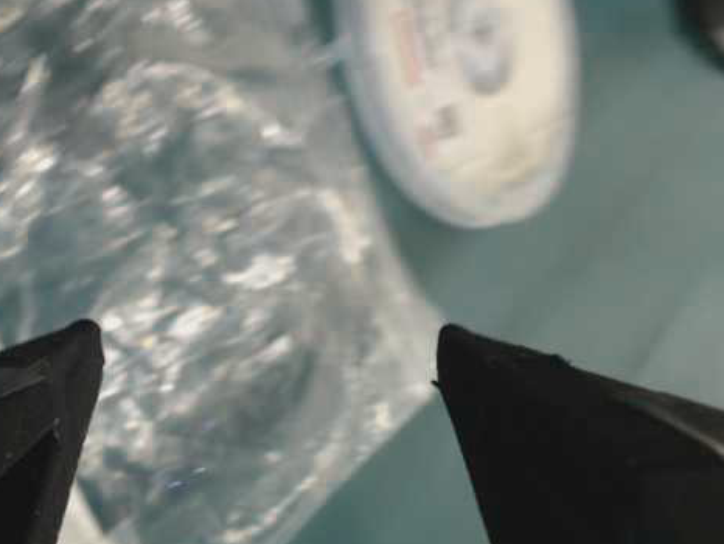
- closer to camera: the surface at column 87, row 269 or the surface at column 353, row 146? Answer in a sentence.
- Between the surface at column 87, row 269 and the surface at column 353, row 146, the lens is nearest to the surface at column 87, row 269.
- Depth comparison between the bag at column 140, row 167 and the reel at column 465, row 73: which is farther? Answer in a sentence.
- From the camera's viewpoint, the farther of the bag at column 140, row 167 and the reel at column 465, row 73 is the reel.
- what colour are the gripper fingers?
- Black
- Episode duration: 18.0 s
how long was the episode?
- The episode lasted 18.0 s.
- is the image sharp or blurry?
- It's fairly blurry, especially on the pale object near the top.
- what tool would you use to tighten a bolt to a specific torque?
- A torque wrench
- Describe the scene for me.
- Two dark gripper fingers reach in from the lower left and lower right over a teal surface. Crinkled clear plastic covers much of the left side, and a pale rounded object with some printing on it sits near the top. A bit of something dark shows in the top right corner.
